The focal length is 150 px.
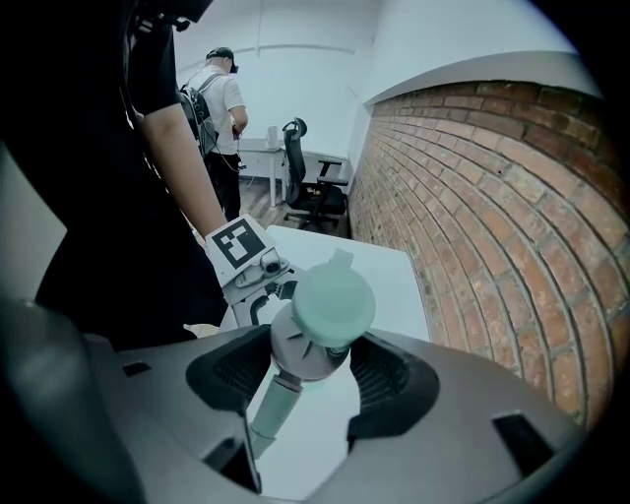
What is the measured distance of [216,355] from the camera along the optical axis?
0.154 feet

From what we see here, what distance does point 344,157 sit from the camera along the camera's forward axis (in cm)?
151.0

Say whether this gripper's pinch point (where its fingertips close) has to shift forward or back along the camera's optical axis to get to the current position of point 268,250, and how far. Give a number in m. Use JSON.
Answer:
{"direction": "forward", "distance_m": 0.087}

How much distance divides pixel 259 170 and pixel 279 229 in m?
2.329

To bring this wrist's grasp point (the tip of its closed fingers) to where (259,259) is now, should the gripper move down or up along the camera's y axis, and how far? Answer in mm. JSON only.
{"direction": "up", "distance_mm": 48}

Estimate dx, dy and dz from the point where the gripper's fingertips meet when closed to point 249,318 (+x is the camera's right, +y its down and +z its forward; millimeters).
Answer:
(-73, 28, 69)

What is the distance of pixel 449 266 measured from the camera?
1.130 feet

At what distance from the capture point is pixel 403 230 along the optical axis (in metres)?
0.632

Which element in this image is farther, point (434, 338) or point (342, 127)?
point (342, 127)

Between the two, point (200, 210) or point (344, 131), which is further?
point (344, 131)

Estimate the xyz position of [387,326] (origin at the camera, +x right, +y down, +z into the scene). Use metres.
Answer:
(0.215, 0.200, 0.371)

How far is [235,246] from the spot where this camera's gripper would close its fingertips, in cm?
12.8

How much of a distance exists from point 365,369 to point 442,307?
44.7 centimetres

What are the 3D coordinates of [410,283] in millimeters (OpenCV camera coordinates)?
(358, 98, 473)

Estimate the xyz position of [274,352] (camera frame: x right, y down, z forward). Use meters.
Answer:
(-0.029, 0.074, 0.100)

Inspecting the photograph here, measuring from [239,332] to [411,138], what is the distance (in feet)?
3.361

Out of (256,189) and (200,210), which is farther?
(256,189)

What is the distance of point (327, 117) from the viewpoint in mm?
1502

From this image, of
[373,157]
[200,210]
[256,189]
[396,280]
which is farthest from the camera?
[256,189]

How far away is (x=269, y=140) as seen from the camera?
1.639 m

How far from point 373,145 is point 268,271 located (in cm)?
170.4

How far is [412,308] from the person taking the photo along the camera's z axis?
16.13 inches

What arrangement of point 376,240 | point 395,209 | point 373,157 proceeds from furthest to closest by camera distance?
1. point 373,157
2. point 376,240
3. point 395,209

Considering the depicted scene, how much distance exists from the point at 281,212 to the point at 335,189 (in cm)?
77.0

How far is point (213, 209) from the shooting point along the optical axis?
226 mm

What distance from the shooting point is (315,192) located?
1440mm

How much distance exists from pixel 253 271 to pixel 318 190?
1.478 meters
